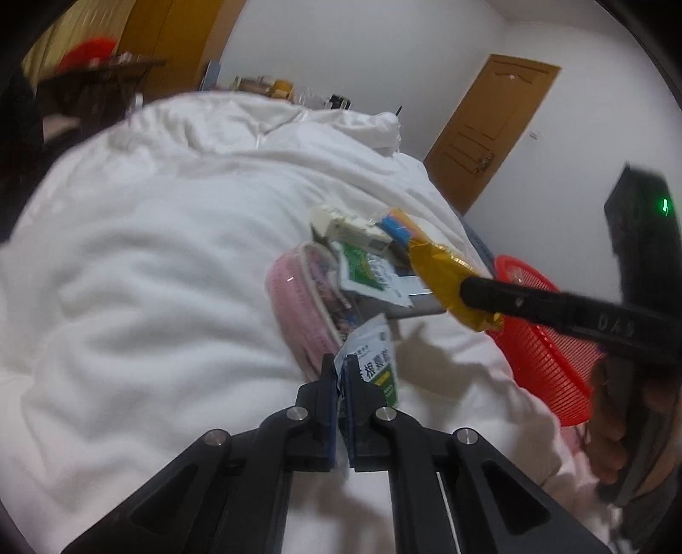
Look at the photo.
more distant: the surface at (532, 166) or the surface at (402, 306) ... the surface at (532, 166)
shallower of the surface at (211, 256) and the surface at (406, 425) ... the surface at (406, 425)
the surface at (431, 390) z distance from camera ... 17.9cm
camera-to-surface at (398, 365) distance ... 19.3cm
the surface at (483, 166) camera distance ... 172.4cm
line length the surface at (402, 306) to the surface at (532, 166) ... 191.9cm
